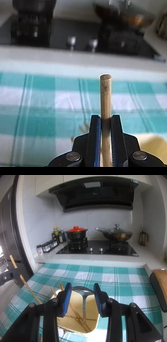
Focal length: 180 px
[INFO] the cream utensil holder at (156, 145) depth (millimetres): 297
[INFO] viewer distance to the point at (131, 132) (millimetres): 461
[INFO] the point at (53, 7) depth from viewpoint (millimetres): 769
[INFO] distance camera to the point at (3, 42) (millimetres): 625
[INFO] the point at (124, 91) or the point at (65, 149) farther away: point at (124, 91)
